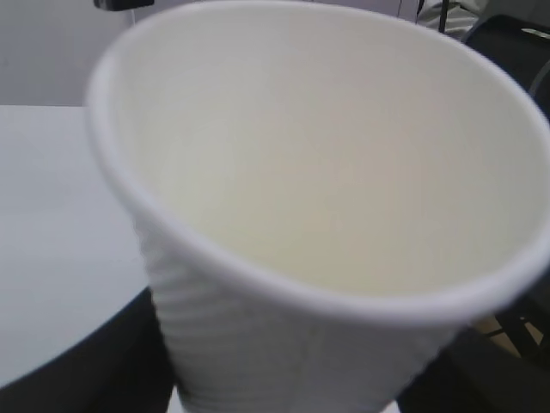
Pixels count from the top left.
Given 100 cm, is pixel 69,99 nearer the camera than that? Yes
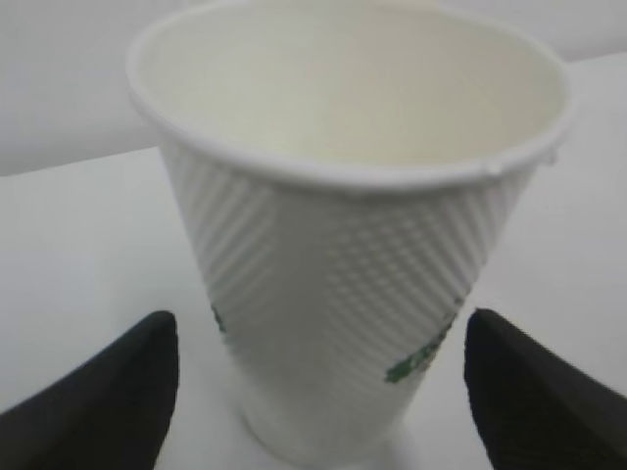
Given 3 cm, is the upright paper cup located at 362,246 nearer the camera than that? No
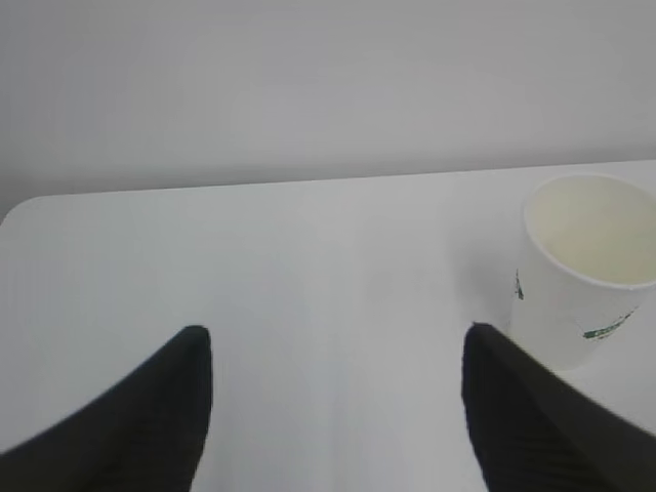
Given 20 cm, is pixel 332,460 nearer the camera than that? No
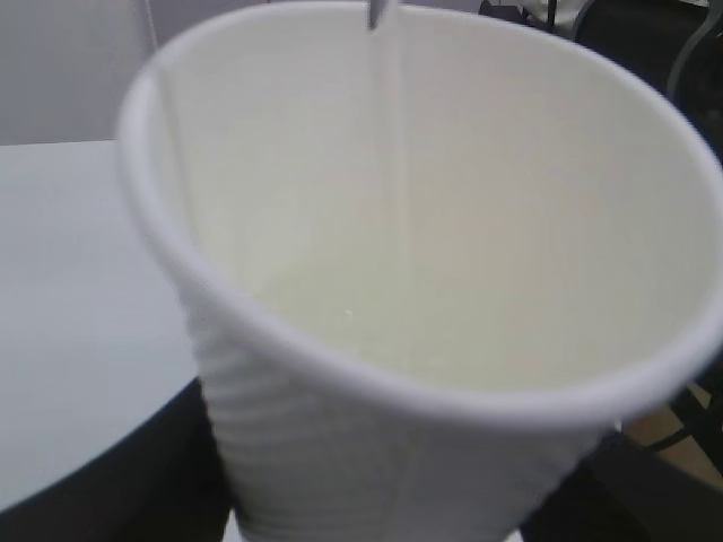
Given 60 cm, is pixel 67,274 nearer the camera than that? Yes
